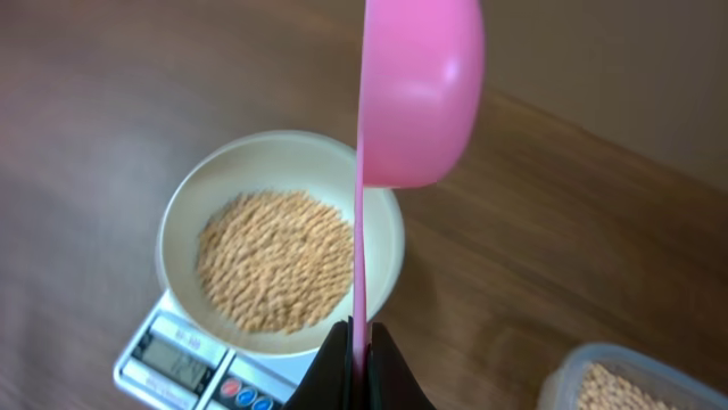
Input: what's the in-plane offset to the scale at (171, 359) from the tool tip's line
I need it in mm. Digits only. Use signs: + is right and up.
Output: -152, -163
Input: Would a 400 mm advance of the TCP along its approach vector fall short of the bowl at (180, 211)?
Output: no
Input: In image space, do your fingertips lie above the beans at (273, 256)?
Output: no
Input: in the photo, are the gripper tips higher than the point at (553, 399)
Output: yes
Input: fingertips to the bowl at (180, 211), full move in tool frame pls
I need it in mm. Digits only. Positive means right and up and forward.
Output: -133, -46, 171
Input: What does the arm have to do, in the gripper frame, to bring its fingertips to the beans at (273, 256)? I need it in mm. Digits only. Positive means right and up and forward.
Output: -71, -92, 183
